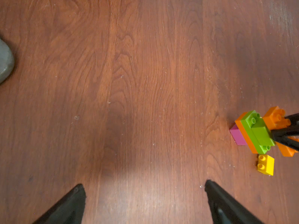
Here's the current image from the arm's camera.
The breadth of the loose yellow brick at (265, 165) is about 3.3 cm.
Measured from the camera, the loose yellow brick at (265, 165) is 24.1 cm away.
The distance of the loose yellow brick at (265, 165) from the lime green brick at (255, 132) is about 7.9 cm.
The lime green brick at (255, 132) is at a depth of 21.5 cm.
